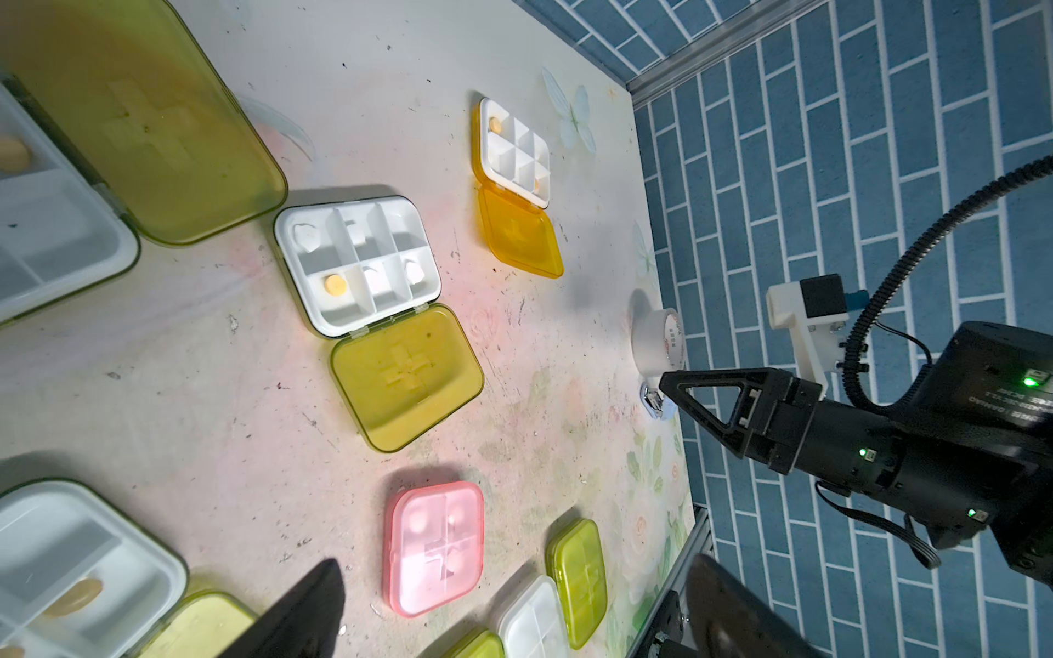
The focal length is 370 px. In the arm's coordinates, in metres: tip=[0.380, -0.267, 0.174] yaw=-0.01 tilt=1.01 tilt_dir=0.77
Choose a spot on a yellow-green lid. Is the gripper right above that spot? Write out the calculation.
Yellow-green lid: at (111, 64)
Where the gripper would land: (292, 489)
Offset right in the image ≈ -0.089 m
Offset up in the image ≈ 0.177 m
Image right, in the arm's axes = (cos(yaw), sin(yaw)) = (cos(-0.01), sin(-0.01)) = (1.000, -0.010)
Image up, in the arm's axes = (-sin(yaw), cos(yaw)) = (0.010, 1.000)
Move = offset right * image right + offset up * image up = -0.089 * (1.000, -0.010) + 0.177 * (0.010, 1.000) = (-0.087, 0.178) m
Target = tip + move = (0.380, -0.267) + (-0.087, 0.178) = (0.293, -0.089) m
Length of the move = sqrt((-0.087)^2 + 0.178^2) = 0.198 m
Lined up (within 0.02 m)? 0.198 >= 0.02, so no
